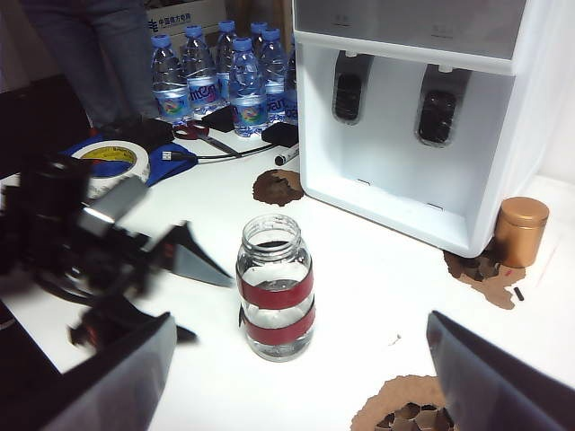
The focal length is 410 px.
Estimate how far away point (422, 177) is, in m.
0.514
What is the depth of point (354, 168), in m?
0.580
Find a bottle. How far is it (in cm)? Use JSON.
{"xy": [246, 76], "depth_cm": 72.4}
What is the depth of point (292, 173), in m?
0.658
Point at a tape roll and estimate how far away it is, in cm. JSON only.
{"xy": [106, 150], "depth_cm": 65.1}
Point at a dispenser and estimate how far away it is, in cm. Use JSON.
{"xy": [429, 99], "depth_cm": 41.7}
